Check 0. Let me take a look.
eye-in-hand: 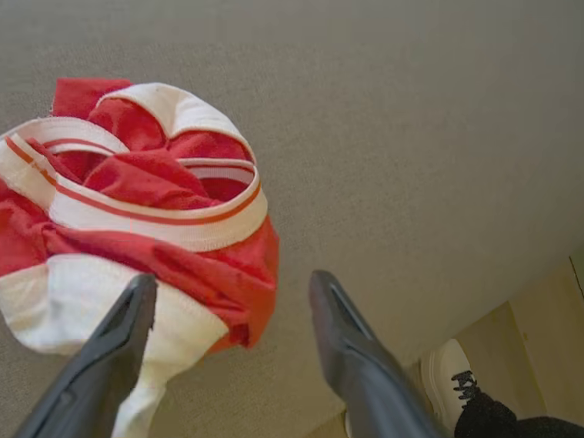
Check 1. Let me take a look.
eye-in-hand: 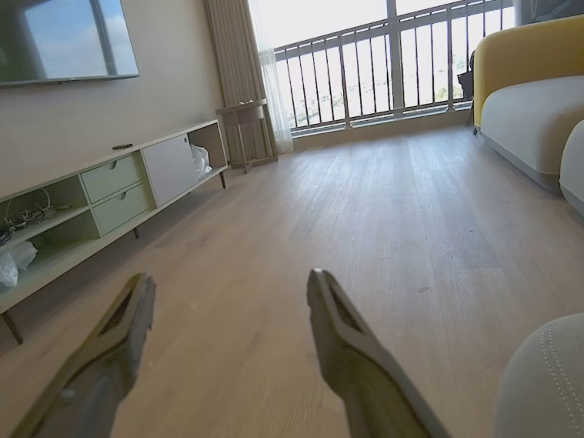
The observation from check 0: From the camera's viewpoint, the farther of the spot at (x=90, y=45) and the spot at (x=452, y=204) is the spot at (x=452, y=204).
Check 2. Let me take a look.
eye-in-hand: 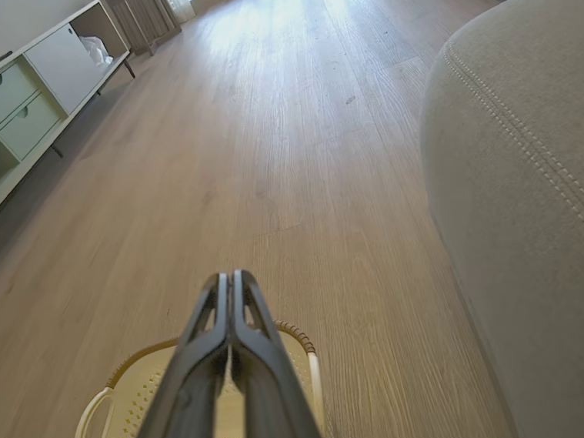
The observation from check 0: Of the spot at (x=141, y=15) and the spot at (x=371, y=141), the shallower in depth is the spot at (x=141, y=15).
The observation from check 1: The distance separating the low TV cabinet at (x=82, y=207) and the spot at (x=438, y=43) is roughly 301.7 centimetres.
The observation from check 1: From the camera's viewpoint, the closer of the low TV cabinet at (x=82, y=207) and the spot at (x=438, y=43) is the low TV cabinet at (x=82, y=207).
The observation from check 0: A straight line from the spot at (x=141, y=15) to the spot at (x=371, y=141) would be 26.4 centimetres long.
